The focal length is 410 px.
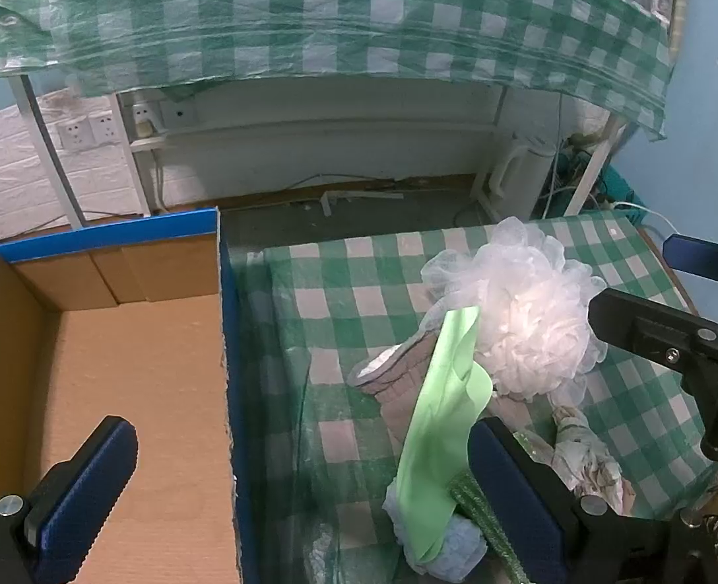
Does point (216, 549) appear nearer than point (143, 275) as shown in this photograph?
Yes

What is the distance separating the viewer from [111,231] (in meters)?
0.283

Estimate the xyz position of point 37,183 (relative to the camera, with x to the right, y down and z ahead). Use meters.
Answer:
(-0.781, -0.281, 0.746)

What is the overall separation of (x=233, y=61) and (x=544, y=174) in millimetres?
858

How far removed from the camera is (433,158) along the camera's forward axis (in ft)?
3.424

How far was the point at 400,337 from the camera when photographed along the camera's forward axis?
0.389 meters

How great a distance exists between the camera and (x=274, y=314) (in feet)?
1.207

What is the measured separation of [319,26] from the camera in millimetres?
349

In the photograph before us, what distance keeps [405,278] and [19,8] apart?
51.9 centimetres

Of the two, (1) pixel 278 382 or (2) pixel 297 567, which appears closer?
(2) pixel 297 567

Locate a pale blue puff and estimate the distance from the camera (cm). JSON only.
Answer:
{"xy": [461, 551], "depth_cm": 22.2}

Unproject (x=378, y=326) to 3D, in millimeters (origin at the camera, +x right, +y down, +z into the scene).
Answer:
(19, 33, 392)

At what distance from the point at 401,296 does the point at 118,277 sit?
281 millimetres

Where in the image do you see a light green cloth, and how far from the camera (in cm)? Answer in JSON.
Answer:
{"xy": [441, 425], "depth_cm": 25.6}

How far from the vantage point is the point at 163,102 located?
28.36 inches

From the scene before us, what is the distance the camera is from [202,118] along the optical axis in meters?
0.782

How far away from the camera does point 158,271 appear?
1.096 feet

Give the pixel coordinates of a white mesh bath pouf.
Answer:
[534,320]

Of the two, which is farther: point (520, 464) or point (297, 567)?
point (297, 567)

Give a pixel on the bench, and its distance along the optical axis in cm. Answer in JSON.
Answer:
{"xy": [356, 293], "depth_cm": 40.9}

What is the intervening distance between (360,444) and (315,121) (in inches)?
29.84

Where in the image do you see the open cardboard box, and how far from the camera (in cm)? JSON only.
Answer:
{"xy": [131, 386], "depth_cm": 31.5}

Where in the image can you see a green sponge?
(488, 524)
